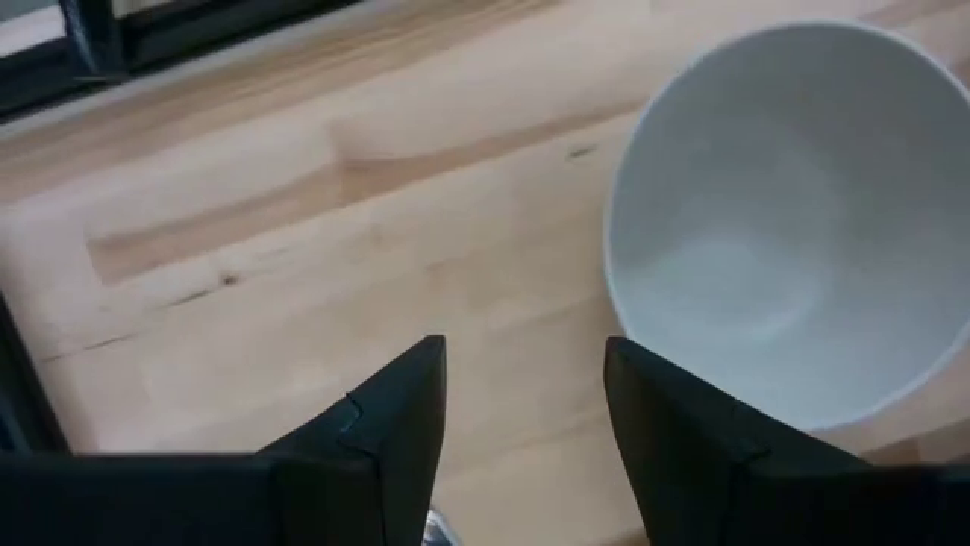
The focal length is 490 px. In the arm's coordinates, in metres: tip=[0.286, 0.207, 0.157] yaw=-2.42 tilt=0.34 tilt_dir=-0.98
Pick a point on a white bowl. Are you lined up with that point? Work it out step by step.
White bowl: at (790, 205)
Going straight down, the gripper lands at: (494, 310)
Offset right in the image ≈ 0.159 m
Offset up in the image ≈ 0.057 m
Image right, in the arm's axes = (cos(yaw), sin(yaw)) = (cos(-2.42), sin(-2.42)) = (-0.751, -0.661)
Image up, in the arm's axes = (-sin(yaw), cos(yaw)) = (0.661, -0.751)
Move = offset right × image right + offset up × image up = 0.159 × (-0.751, -0.661) + 0.057 × (0.661, -0.751) = (-0.082, -0.148) m
New position = tip + move = (0.286, 0.207) + (-0.082, -0.148) = (0.204, 0.059) m
Distance to move = √((-0.082)² + (-0.148)²) = 0.169 m
Lined up (within 0.02 m)? 0.169 ≥ 0.02, so no
